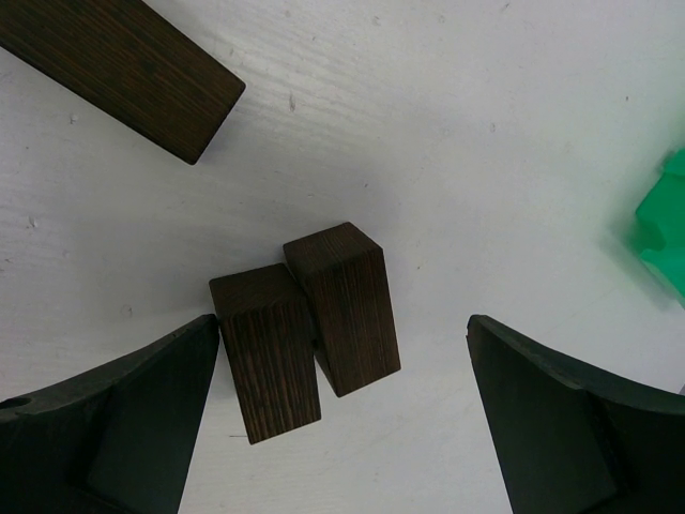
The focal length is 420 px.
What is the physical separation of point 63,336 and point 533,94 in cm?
20.5

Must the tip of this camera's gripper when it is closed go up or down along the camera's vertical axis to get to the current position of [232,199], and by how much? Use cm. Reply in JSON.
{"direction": "up", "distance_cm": 4.0}

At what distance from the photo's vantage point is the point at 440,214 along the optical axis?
0.186 metres

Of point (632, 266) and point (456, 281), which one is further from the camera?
point (632, 266)

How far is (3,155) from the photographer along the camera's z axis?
0.116 meters

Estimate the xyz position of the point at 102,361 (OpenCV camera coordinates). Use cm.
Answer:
(-9.1, 3.6, 15.2)

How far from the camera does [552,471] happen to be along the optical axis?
0.089 m

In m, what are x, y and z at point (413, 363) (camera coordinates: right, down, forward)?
(0.032, 0.052, 0.218)

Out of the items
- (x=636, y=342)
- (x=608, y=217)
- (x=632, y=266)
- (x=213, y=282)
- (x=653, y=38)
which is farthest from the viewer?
(x=636, y=342)

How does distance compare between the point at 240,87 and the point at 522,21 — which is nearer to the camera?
the point at 240,87

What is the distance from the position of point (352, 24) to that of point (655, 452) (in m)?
0.139

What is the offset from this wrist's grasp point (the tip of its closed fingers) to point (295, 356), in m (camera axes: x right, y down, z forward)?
(-0.018, 0.014, -0.004)

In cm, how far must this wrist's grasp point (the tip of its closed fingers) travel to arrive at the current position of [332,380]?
3.1

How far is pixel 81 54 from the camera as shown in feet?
0.339

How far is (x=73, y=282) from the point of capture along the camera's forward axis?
0.449 feet

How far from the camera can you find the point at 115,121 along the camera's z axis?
0.123 meters

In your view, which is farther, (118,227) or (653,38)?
(653,38)

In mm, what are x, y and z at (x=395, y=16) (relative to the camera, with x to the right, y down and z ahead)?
(15, -84, 142)

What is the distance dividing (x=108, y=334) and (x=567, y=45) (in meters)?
0.214

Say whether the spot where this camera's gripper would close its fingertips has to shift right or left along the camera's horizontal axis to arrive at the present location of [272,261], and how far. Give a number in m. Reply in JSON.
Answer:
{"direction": "left", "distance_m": 0.029}

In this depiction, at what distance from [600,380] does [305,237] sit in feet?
0.359

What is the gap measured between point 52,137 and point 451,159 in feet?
0.457

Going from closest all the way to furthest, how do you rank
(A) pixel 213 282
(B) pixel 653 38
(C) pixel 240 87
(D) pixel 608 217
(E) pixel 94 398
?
1. (E) pixel 94 398
2. (C) pixel 240 87
3. (A) pixel 213 282
4. (B) pixel 653 38
5. (D) pixel 608 217

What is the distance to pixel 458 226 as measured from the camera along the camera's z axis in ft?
0.632

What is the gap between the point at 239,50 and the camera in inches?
5.05

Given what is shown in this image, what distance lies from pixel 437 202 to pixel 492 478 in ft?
0.728

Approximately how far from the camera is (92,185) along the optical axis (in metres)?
0.128
